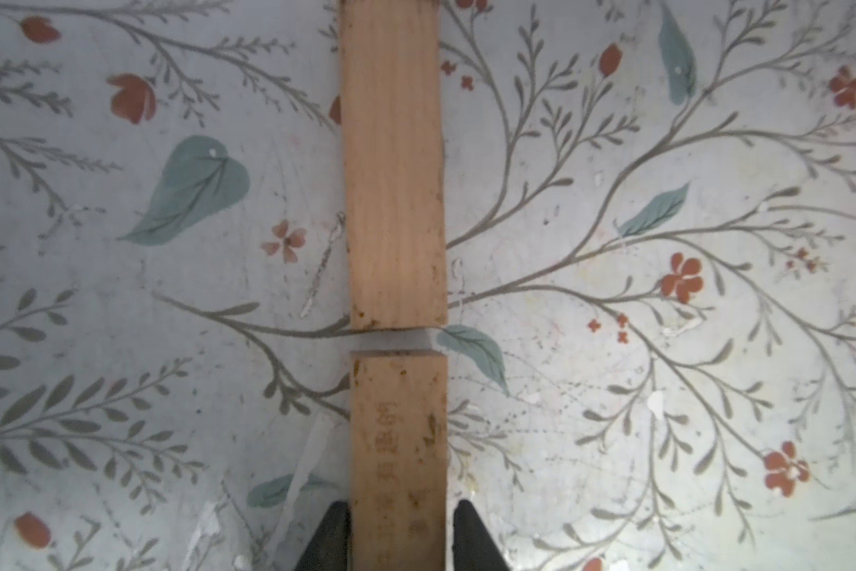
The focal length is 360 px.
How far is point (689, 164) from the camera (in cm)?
11.3
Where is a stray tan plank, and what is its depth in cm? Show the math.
Position in the image: (385, 522)
Endpoints: (352, 494), (445, 494)
Apparent size = 445 - 352 = 93 px
Actual size: about 2.2 cm
Depth = focal length * actual size / apparent size = 360 * 2.2 / 93 = 8.5 cm
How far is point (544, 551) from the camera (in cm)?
10.9
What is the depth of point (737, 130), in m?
0.115
